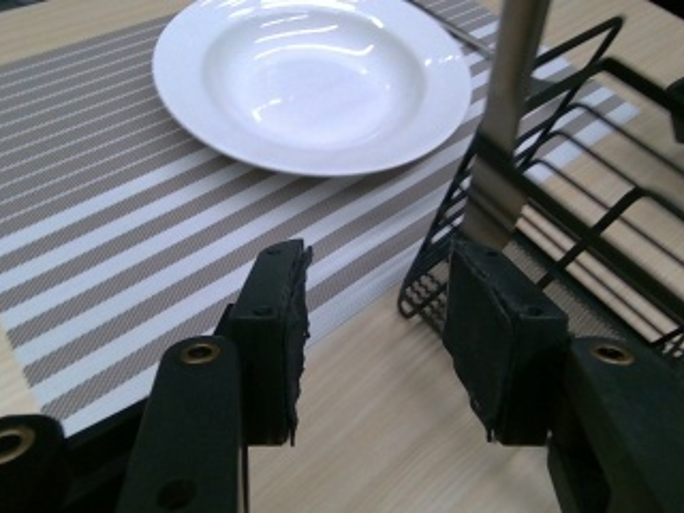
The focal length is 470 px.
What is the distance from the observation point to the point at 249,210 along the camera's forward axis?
0.281m

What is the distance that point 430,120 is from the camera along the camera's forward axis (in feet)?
0.976

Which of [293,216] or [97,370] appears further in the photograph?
[293,216]

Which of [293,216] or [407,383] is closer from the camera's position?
[407,383]

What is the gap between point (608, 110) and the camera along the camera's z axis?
372 millimetres

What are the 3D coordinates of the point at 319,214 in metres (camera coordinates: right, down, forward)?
(-0.014, -0.026, 0.285)

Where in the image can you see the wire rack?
[635, 214]

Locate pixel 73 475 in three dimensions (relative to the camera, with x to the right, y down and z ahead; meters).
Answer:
(-0.035, 0.029, 0.061)

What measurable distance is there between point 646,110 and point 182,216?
372mm

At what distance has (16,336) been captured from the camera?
0.225 metres

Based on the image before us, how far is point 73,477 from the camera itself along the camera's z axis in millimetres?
61

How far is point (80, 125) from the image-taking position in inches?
11.99

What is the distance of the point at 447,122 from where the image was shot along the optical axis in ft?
0.958

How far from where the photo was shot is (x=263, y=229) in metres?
0.275

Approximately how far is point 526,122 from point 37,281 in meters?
0.341

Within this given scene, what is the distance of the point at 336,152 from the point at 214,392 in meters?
0.234

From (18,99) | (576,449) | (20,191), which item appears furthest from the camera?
(18,99)

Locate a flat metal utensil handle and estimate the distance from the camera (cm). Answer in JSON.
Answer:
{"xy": [507, 118], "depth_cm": 12.9}
